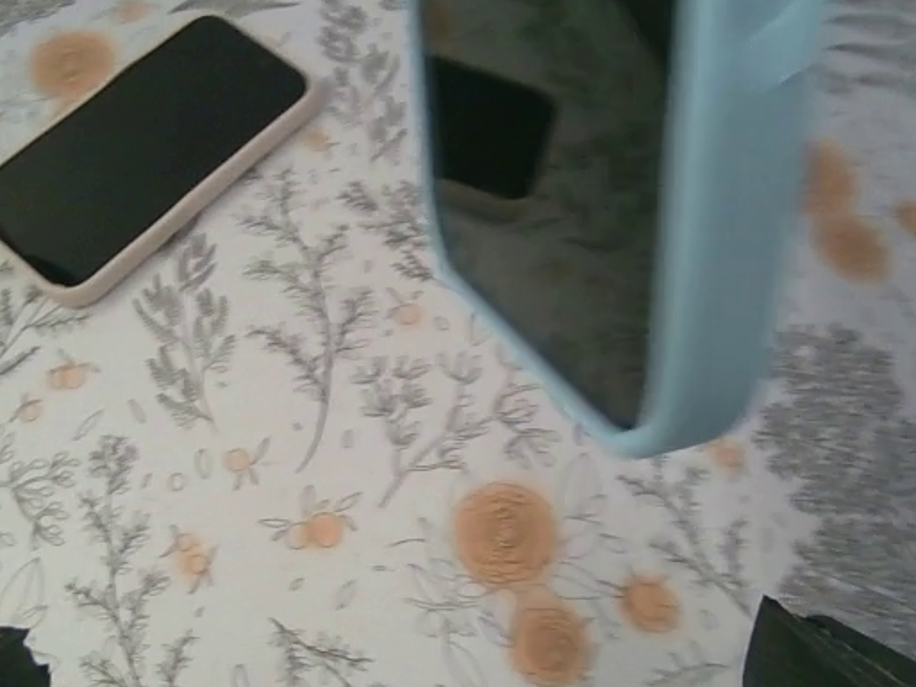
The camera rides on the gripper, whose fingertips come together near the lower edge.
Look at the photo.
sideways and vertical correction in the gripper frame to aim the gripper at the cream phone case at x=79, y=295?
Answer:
13cm to the left and 2cm down
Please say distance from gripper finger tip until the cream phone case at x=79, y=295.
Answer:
26cm
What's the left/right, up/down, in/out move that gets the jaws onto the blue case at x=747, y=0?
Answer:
2cm to the right, 7cm up and 1cm back
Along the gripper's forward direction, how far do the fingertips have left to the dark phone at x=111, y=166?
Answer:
26cm
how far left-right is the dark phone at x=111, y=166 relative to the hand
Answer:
13cm to the left
